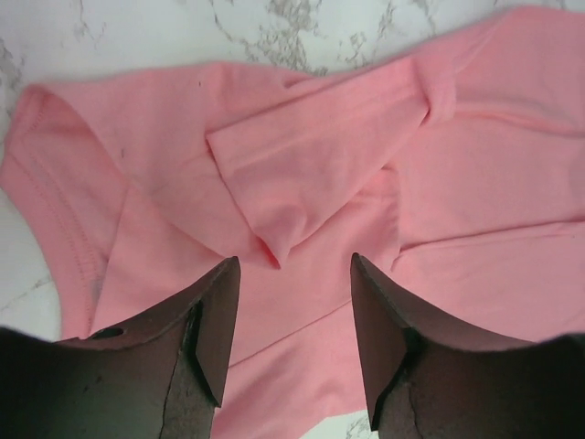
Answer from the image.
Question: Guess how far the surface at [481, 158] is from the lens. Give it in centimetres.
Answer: 28.4 cm

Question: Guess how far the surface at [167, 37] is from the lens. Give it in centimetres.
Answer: 20.0 cm

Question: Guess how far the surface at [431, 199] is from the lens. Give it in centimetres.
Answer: 27.1 cm

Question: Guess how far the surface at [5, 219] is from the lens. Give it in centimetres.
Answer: 18.3 cm

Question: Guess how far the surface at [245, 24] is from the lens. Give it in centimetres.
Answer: 21.3 cm

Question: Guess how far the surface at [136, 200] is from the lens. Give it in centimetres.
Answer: 20.1 cm

